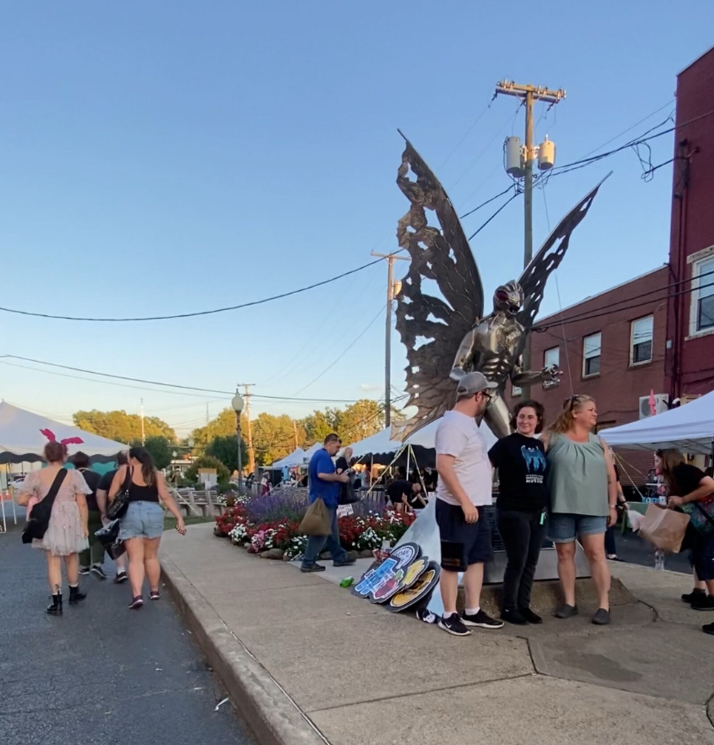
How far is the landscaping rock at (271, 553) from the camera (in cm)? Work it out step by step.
Edges: (259, 554), (283, 555)
Actual size: about 32.2 cm
Apparent size = sqrt((283 - 259)^2 + (555 - 554)^2) = 24 px
Focal length: about 620 px
Distance from the camera = focal length * actual size / apparent size = 620 * 32.2 / 24 = 831.8 cm
